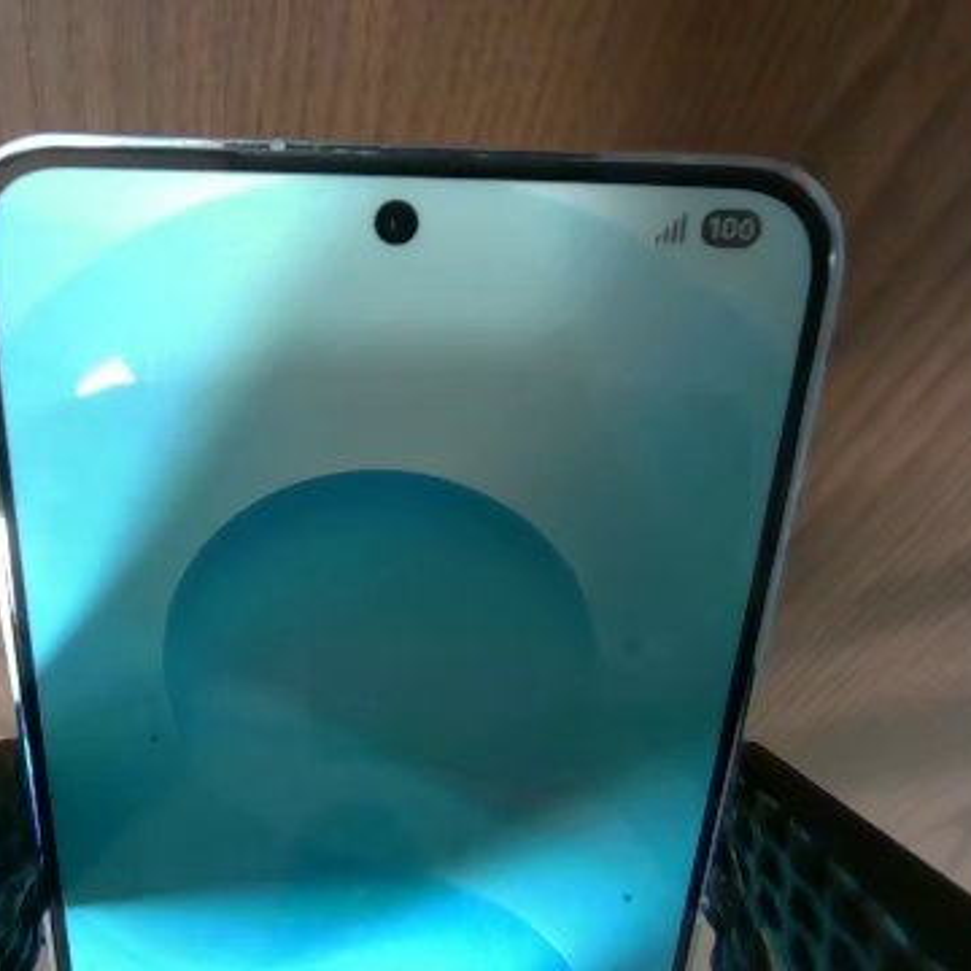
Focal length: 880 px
Which direction and how far sideways to align the fingertips with the bright light at (109, 376)? No need to be exact.

Left by 2 centimeters

Up or down relative to the camera picture to get the arm pointing at the phone at (397, 381)?

Up

Work out whether, in its camera frame, the gripper shifts up or down to point straight at the bright light at (109, 376).

Up

